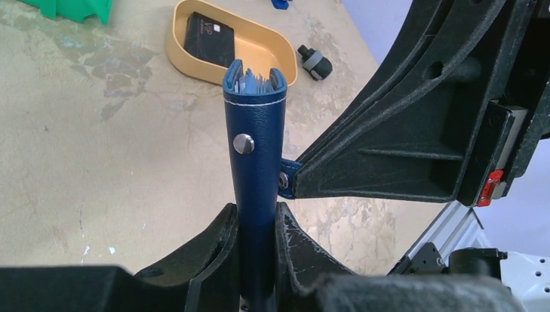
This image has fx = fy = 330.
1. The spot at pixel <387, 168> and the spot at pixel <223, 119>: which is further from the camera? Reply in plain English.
The more distant is the spot at pixel <223, 119>.
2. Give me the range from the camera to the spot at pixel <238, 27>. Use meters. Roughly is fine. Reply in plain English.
The camera is 0.48 m from the spot at pixel <238, 27>.
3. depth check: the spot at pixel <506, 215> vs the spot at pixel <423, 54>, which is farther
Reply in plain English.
It's the spot at pixel <506, 215>.
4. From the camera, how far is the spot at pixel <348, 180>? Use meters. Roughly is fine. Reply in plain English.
Somewhere near 0.16 m.
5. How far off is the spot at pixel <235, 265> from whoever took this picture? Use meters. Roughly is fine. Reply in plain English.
0.10 m from the camera.
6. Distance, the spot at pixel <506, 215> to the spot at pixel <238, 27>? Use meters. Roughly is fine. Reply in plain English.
I'd say 0.65 m.
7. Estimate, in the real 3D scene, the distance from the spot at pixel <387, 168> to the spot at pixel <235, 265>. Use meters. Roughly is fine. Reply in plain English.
Just about 0.09 m.
